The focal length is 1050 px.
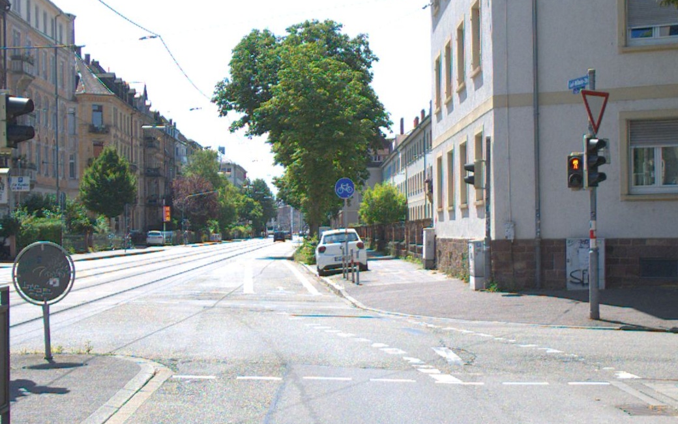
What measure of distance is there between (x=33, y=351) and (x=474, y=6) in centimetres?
1609

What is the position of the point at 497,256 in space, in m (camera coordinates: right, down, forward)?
(3.52, 0.94, 23.39)

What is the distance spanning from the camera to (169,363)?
12.0 m

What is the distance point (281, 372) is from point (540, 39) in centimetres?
1376

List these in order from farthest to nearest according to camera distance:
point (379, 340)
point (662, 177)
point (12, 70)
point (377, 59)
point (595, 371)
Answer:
1. point (12, 70)
2. point (377, 59)
3. point (662, 177)
4. point (379, 340)
5. point (595, 371)

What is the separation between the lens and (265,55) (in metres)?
60.2

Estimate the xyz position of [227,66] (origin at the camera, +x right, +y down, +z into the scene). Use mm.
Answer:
(-6776, -8403, 64063)

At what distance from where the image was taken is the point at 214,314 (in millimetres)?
19400

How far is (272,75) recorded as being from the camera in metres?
59.7

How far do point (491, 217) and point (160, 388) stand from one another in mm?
14254

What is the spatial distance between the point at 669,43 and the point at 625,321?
23.2 ft

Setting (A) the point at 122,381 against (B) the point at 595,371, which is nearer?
(A) the point at 122,381

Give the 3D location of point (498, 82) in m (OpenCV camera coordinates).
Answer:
(3.53, -2.72, 23.39)

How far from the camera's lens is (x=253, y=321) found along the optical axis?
705 inches

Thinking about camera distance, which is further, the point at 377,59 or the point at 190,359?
the point at 377,59

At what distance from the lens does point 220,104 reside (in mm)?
60786

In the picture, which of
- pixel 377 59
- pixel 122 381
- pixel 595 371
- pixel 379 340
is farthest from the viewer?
pixel 377 59

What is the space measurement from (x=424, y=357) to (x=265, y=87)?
4888 cm

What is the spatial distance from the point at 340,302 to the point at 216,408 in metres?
14.9

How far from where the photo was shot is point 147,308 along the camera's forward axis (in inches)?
806

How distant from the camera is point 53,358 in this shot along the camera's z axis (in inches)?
466

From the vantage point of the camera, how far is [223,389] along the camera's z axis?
1031cm
